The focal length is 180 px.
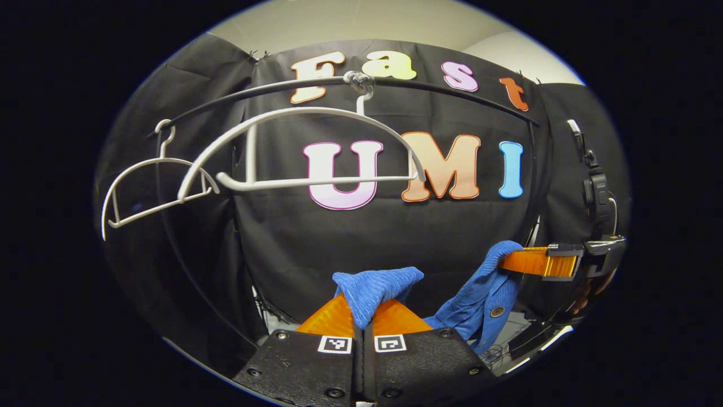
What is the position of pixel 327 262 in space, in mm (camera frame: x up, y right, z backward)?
(-261, -145, -716)

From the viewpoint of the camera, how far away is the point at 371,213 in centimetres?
68.1

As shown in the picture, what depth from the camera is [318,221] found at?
69.5 centimetres

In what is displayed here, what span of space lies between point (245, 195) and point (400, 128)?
71.0 cm

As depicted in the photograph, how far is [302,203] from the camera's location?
688 millimetres

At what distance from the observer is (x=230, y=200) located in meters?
0.65

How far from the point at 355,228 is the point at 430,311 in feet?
2.06

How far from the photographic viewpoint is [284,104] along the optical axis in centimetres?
63.1

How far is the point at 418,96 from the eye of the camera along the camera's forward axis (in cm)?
57.6

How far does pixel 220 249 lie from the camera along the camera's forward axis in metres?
0.58

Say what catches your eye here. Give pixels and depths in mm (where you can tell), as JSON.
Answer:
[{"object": "blue ribbed garment", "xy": [377, 287], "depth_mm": 118}, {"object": "curved black rail", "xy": [452, 90]}]

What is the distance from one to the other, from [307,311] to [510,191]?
3.915 ft

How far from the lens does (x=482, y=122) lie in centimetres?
58.5

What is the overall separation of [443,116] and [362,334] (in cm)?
78.1

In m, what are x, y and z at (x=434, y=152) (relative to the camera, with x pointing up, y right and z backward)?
(0.236, 0.274, -0.620)
